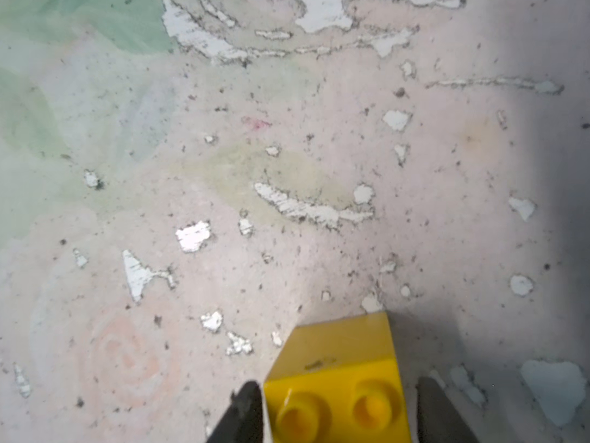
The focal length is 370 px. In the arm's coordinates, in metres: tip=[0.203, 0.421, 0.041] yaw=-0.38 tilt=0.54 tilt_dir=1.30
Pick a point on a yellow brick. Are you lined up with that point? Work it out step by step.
Yellow brick: pixel (339, 407)
Going straight down, the gripper lands at: (332, 396)
Gap right in the image ≈ 0.003 m
Gap up in the image ≈ 0.004 m
Image right, in the arm's axes = (cos(yaw), sin(yaw)) = (cos(-0.38), sin(-0.38)) = (0.929, -0.371)
Image up, in the arm's axes = (-sin(yaw), cos(yaw)) = (0.371, 0.929)
Move = gap right × image right + gap up × image up = 0.003 × (0.929, -0.371) + 0.004 × (0.371, 0.929) = (0.004, 0.003) m
New position = tip + move = (0.203, 0.421) + (0.004, 0.003) = (0.207, 0.424) m
Length of the move = √(0.004² + 0.003²) = 0.005 m
Lined up (within 0.02 m)? 0.005 < 0.02, so yes
